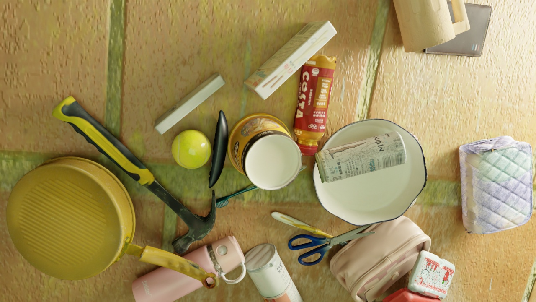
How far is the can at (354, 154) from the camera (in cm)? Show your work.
Endpoints: (317, 168), (405, 146)
True span ≈ 15.5 cm
Span in the image = √((405 - 317)² + (168 - 146)²) = 91 px
Focal length ≈ 380 px
Distance from the camera = focal length · true span / span in the image = 380 · 15.5 / 91 = 64.7 cm
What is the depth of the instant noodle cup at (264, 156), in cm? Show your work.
Endpoints: (266, 113), (266, 190)
True span ≈ 12.9 cm
Span in the image = 190 - 113 = 77 px
Distance from the camera = focal length · true span / span in the image = 380 · 12.9 / 77 = 63.7 cm
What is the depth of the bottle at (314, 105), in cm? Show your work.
Endpoints: (320, 54), (303, 155)
True span ≈ 17.9 cm
Span in the image = √((320 - 303)² + (155 - 54)²) = 102 px
Distance from the camera = focal length · true span / span in the image = 380 · 17.9 / 102 = 66.7 cm
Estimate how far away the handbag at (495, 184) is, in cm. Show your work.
Endpoints: (496, 137), (496, 232)
True span ≈ 19.9 cm
Span in the image = 232 - 137 = 95 px
Distance from the camera = focal length · true span / span in the image = 380 · 19.9 / 95 = 79.6 cm
